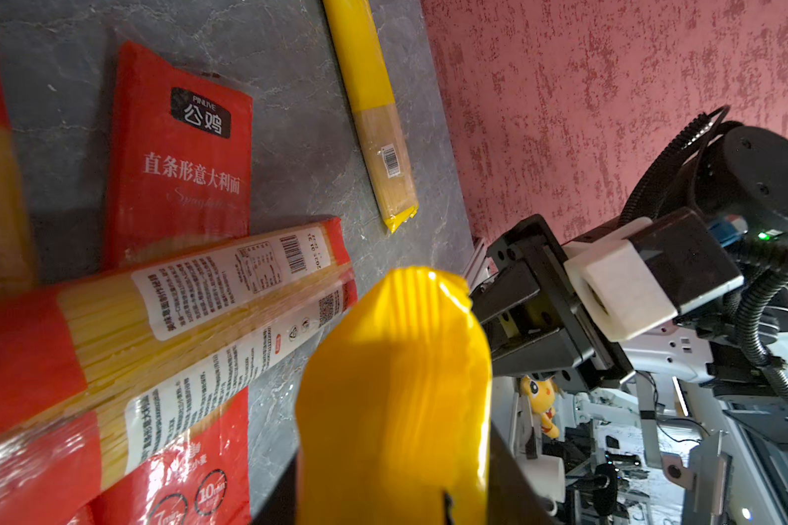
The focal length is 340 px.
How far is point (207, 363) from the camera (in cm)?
17.9
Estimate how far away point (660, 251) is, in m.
0.13
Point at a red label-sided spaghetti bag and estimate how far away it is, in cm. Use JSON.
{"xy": [181, 165], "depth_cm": 20.5}
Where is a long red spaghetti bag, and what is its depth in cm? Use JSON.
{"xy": [58, 399], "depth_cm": 12.2}
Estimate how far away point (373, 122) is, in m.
0.42
